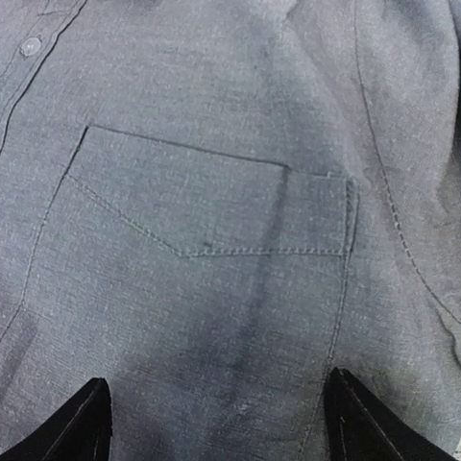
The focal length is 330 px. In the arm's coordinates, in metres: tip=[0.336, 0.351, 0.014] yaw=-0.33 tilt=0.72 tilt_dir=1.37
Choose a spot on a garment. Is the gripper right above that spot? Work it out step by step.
Garment: at (236, 199)
Where the gripper would land: (217, 393)
Error right in the picture ~ 0.008 m
Error up in the picture ~ 0.064 m
Picture right, in the arm's axes = (cos(yaw), sin(yaw)) = (cos(-0.33), sin(-0.33)) = (0.946, -0.324)
Picture up, in the arm's axes = (-sin(yaw), cos(yaw)) = (0.324, 0.946)
Move = error right * picture right + error up * picture up = 0.008 * (0.946, -0.324) + 0.064 * (0.324, 0.946) = (0.028, 0.058) m
New position = tip + move = (0.336, 0.351) + (0.028, 0.058) = (0.364, 0.409) m
Distance to move = sqrt(0.028**2 + 0.058**2) = 0.064 m
Lined up (within 0.02 m)? 0.064 >= 0.02, so no
